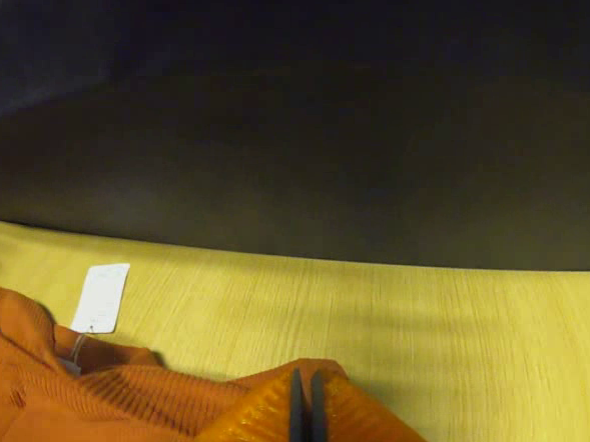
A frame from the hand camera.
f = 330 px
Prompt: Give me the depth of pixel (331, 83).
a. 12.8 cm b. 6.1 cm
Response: a. 12.8 cm

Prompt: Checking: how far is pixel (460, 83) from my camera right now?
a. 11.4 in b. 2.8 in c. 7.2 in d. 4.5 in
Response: d. 4.5 in

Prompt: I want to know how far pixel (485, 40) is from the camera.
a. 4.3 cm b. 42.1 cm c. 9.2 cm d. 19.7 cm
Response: c. 9.2 cm

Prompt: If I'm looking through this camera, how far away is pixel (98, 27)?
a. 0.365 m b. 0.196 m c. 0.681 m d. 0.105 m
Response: d. 0.105 m

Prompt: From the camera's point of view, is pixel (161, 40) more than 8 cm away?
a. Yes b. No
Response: a. Yes

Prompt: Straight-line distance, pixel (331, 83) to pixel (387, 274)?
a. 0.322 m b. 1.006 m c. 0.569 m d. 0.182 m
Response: d. 0.182 m

